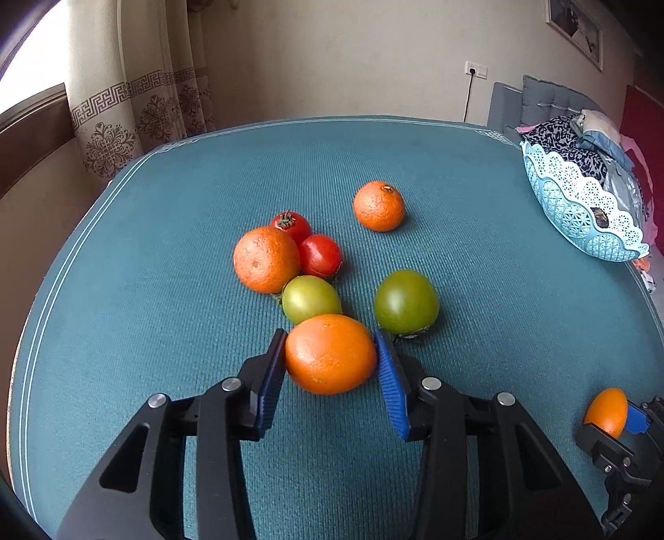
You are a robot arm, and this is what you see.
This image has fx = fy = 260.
To fit around the smooth orange fruit at pixel <330, 351>, the fingers should spread 3.9 centimetres.
Comparing the smooth orange fruit at pixel <330, 351> with the smaller orange at pixel <379, 207>, the object at greater depth is the smaller orange.
The scene depth at the big green tomato at pixel <406, 304> is 11.9 centimetres.
